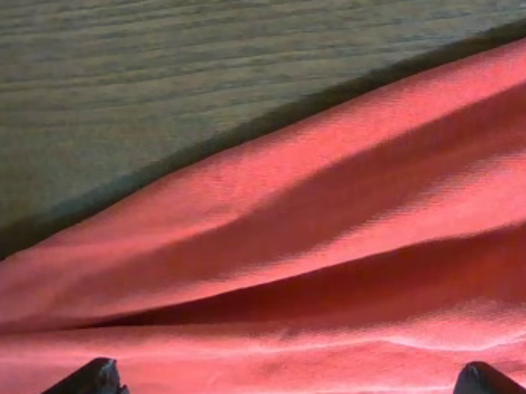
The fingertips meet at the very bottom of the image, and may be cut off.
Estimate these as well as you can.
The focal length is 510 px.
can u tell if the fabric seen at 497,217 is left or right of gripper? right
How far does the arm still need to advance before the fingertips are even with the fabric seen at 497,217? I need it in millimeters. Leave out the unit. 92
